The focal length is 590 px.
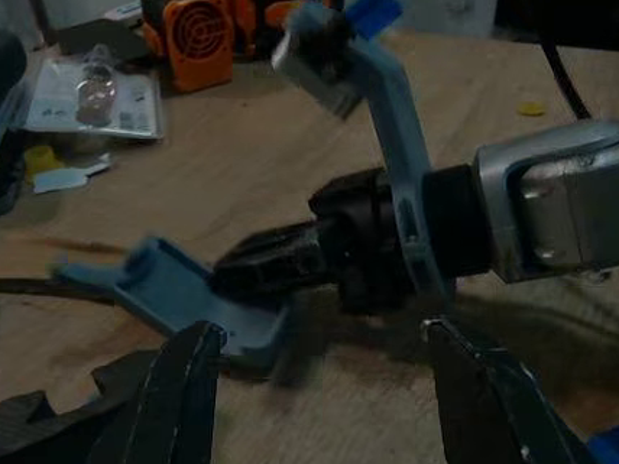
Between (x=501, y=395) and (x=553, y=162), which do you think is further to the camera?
(x=553, y=162)

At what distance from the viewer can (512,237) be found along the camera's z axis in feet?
0.79

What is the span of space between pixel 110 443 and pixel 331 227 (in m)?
0.20

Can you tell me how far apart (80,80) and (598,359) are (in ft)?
1.45

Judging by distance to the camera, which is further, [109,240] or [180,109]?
[180,109]

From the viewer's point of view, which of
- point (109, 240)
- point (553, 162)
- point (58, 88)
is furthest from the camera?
point (58, 88)

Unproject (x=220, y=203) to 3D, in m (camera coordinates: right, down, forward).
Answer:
(-0.060, -0.019, 0.397)

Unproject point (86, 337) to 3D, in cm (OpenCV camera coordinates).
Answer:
(-11.7, 5.5, 30.0)

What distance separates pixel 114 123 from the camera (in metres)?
0.47

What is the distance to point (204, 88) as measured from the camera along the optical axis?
550 millimetres

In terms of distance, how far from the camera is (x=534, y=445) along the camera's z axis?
73 millimetres

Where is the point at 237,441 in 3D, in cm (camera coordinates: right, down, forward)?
(-3.0, 8.9, 24.4)

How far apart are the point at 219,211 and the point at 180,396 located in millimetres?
316

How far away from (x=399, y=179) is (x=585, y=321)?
0.429ft

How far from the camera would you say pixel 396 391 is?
262 millimetres

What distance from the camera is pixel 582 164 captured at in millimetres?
224

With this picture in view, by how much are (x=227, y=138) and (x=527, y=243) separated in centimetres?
28.7

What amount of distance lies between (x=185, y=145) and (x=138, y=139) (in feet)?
0.14

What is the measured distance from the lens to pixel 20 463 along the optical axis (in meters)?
0.22

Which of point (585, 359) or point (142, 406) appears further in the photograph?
point (585, 359)

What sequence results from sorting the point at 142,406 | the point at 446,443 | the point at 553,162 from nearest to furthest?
the point at 142,406
the point at 446,443
the point at 553,162

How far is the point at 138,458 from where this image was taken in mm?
68

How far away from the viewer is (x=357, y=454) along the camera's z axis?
236mm
